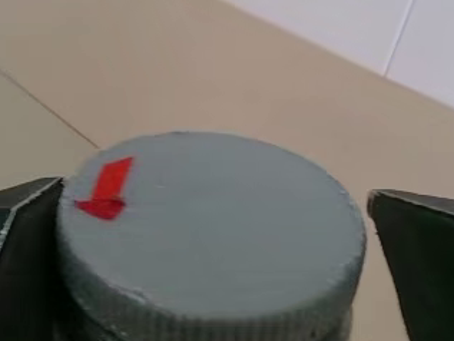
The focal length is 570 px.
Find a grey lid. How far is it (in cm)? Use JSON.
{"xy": [228, 260], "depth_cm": 7.4}
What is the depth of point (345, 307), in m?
0.077
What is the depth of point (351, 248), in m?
0.078
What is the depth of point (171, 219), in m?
0.081
